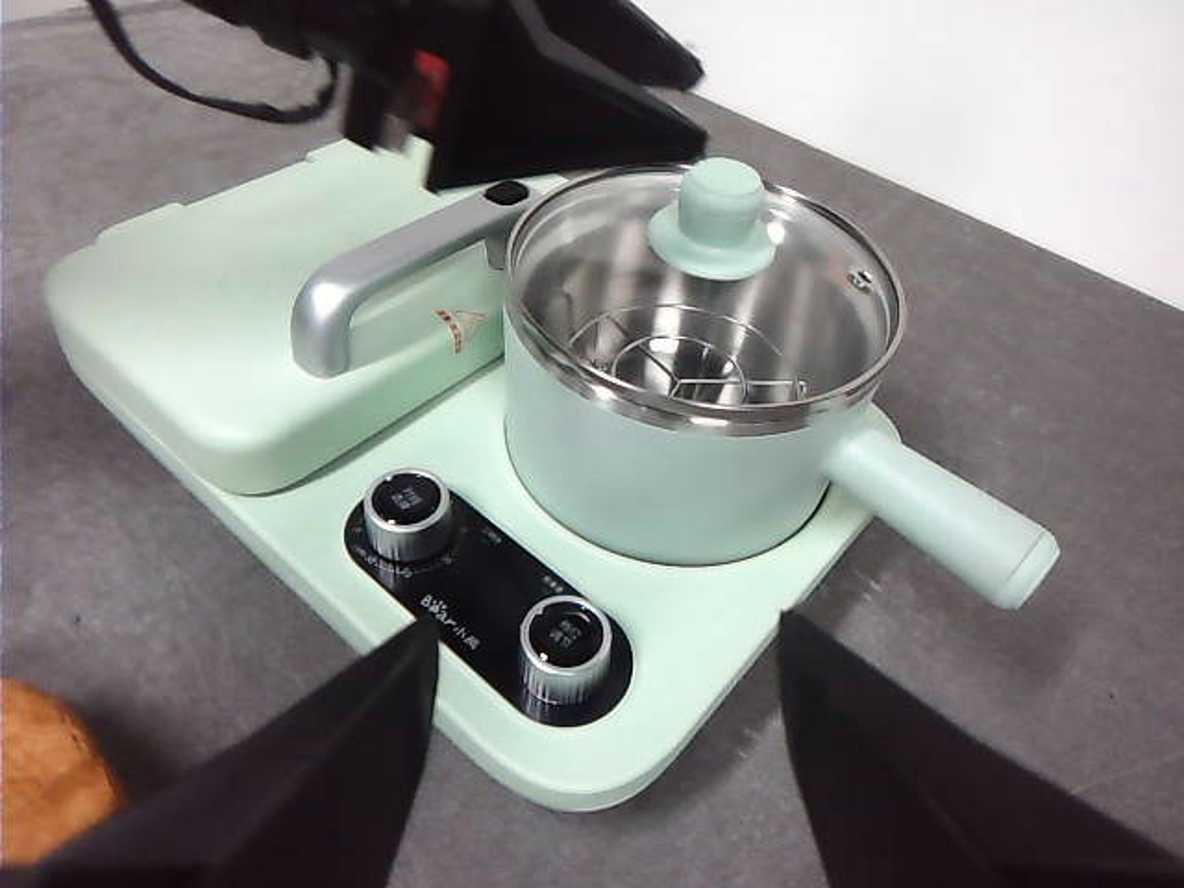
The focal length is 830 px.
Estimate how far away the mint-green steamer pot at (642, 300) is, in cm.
35.9
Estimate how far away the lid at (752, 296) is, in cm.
33.2
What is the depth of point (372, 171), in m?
0.468
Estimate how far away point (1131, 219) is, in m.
0.608
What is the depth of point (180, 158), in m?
0.612
